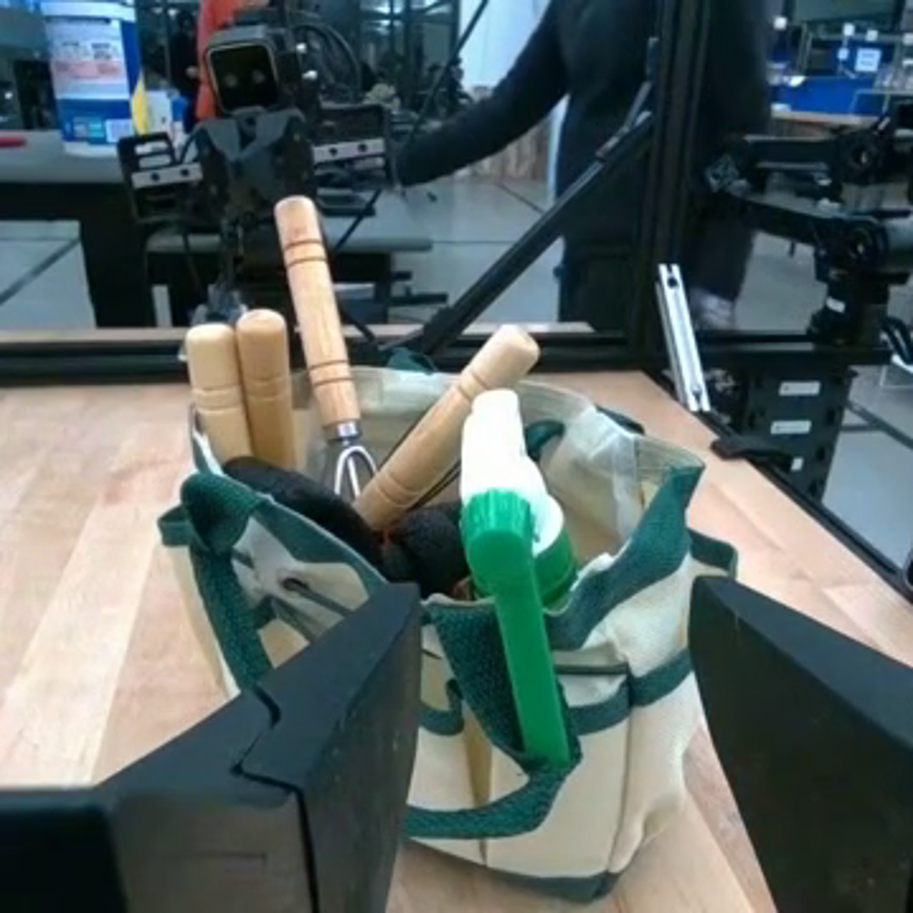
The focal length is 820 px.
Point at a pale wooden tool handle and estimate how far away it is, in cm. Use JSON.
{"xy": [295, 211], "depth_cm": 32.9}
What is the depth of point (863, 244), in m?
0.841
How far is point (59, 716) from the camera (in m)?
0.356
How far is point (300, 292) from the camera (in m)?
0.327
